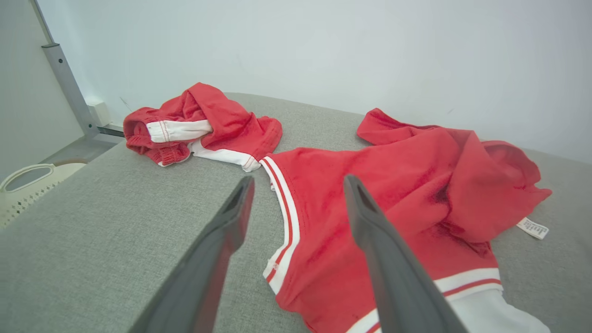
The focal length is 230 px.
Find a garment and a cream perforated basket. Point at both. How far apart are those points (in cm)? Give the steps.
Garment: pixel (202, 124), depth ≈ 28.9 cm
Cream perforated basket: pixel (62, 169), depth ≈ 57.1 cm
Difference in the image plane ≈ 50.7 cm
Depth difference = 57.1 − 28.9 = 28.2 cm
Straight-line distance = √(difference in the image plane² + depth difference²) = √(50.7² + 28.2²) = 58.0 cm
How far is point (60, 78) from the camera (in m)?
0.658
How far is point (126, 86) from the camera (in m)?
0.765
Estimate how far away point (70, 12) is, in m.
0.647
